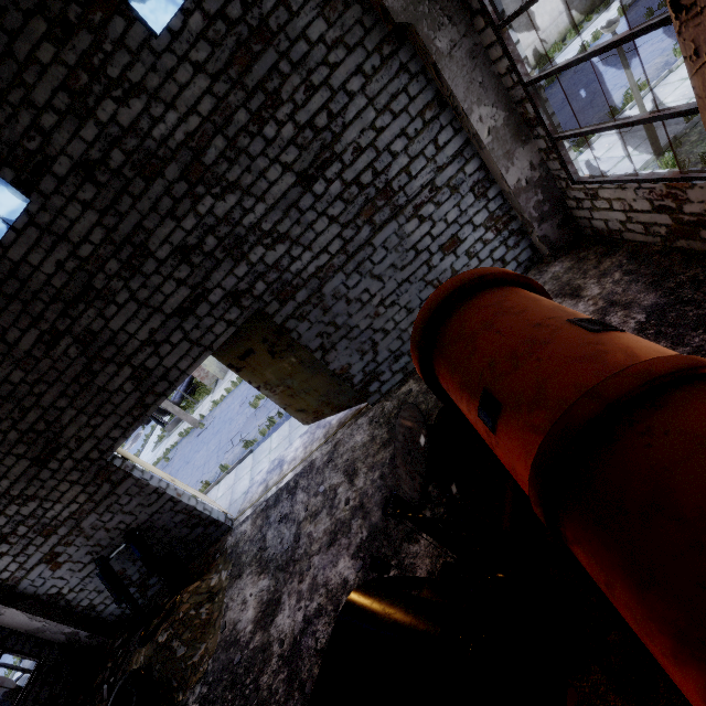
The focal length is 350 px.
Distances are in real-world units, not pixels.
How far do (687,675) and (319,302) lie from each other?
23.4ft

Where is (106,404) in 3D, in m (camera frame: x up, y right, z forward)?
(-1.18, -5.67, 8.12)

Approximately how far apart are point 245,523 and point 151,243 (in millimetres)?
7670

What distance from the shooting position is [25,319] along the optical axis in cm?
711

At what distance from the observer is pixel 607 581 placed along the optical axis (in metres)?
2.63

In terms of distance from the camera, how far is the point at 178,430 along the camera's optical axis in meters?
25.7

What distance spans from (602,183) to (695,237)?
1.70m

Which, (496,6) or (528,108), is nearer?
(496,6)

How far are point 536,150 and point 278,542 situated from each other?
10.3 meters

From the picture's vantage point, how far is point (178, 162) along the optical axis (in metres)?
6.45

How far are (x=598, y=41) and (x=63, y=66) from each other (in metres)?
22.9

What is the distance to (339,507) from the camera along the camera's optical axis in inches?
300

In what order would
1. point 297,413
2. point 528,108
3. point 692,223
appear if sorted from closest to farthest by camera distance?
point 692,223 < point 528,108 < point 297,413

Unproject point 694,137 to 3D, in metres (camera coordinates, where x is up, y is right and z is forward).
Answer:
(4.97, 7.87, 8.13)

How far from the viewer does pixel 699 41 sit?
116 inches

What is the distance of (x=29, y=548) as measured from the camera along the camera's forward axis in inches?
371

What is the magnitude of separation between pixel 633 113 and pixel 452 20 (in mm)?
8313

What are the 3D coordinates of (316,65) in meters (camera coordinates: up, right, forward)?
(5.04, -0.65, 6.19)

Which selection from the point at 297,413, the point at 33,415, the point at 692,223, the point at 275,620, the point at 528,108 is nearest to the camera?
the point at 692,223

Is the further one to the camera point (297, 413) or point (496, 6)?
point (297, 413)

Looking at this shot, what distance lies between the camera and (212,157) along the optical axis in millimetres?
6496

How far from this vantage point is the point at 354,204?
284 inches

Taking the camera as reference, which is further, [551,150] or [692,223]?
[551,150]
